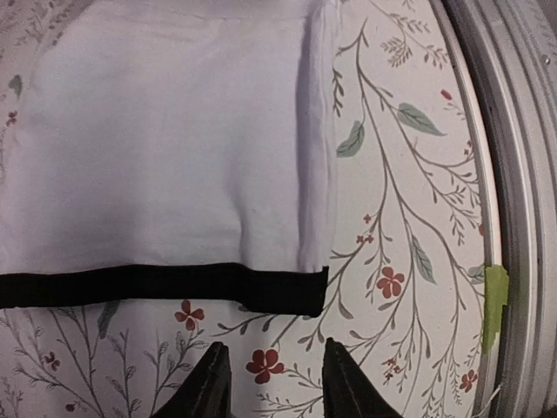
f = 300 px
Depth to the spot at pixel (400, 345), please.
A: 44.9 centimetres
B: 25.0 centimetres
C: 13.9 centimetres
C
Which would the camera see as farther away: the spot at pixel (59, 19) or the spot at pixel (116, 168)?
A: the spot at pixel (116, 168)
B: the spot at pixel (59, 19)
B
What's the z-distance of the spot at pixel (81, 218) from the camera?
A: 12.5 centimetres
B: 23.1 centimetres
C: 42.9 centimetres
A
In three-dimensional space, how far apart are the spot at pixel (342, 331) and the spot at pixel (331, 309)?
1.4 centimetres.
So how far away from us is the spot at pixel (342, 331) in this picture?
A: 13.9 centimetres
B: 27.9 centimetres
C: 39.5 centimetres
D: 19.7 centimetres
A
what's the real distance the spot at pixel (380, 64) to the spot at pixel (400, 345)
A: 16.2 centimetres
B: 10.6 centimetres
A
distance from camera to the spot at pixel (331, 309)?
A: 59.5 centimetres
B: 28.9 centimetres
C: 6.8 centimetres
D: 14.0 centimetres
D
